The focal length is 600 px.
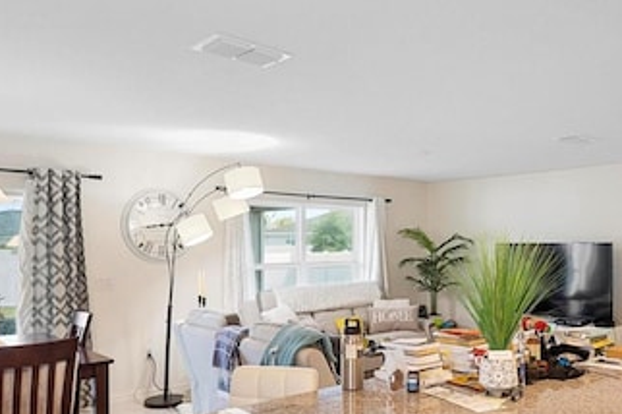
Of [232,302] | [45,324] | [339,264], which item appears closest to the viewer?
[45,324]

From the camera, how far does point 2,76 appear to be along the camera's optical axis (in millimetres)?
3569

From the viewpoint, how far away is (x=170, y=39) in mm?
2878

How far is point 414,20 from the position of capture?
98.8 inches

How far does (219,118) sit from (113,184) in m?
1.85

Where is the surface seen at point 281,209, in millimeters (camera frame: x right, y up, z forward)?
(-314, -48, 7082)

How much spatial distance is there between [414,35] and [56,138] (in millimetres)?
3792

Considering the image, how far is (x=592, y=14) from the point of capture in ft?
7.71

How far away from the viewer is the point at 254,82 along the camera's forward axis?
138 inches

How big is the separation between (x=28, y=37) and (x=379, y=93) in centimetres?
182

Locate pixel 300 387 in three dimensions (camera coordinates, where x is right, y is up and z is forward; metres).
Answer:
(-0.04, -0.75, 2.45)

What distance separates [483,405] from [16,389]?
192cm

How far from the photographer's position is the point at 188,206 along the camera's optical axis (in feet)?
20.7

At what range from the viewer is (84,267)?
551 centimetres

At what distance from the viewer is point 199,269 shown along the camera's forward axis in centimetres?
635

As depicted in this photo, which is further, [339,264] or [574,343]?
[339,264]

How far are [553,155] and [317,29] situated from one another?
394 centimetres

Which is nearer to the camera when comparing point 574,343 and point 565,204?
point 574,343

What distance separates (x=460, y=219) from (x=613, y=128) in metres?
3.64

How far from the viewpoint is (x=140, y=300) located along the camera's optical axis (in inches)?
235

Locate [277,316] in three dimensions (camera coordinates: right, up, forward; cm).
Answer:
(-31, -110, 597)

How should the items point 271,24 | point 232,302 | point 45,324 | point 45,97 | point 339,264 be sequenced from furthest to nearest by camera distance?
point 339,264
point 232,302
point 45,324
point 45,97
point 271,24

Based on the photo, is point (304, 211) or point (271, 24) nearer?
point (271, 24)
